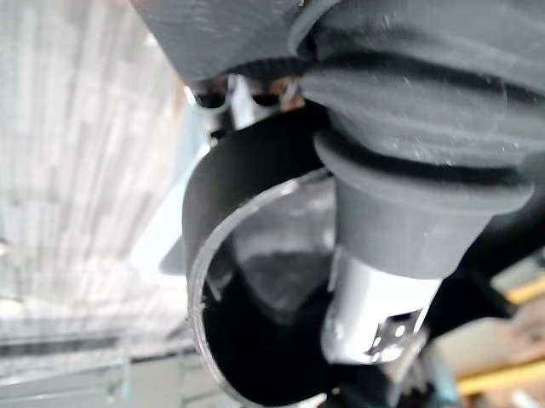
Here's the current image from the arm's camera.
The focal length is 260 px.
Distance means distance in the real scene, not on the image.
How far off is the spot at pixel (180, 65) from the spot at pixel (101, 205)? Roughly is fine.
=> 1063 mm
Find the distance between the spot at pixel (404, 351) and the camera. Roughly is fine.
=> 120 mm
The spot at pixel (101, 205) or the spot at pixel (280, 20), farther from camera?
=> the spot at pixel (101, 205)
In this image, which is closer: the spot at pixel (318, 68) or the spot at pixel (180, 65)?
=> the spot at pixel (318, 68)
Say which is nearer to the lens: the spot at pixel (50, 30) or the spot at pixel (387, 151).
=> the spot at pixel (387, 151)
